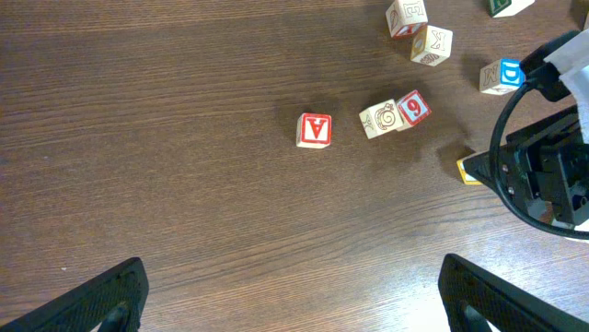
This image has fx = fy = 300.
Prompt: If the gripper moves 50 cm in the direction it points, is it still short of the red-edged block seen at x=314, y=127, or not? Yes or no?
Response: No.

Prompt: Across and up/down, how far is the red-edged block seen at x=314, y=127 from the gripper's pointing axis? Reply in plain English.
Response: Move 1.9 cm right and 2.3 cm down.

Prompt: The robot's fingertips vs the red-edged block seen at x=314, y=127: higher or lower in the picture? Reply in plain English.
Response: In the picture, the robot's fingertips appear lower than the red-edged block seen at x=314, y=127.

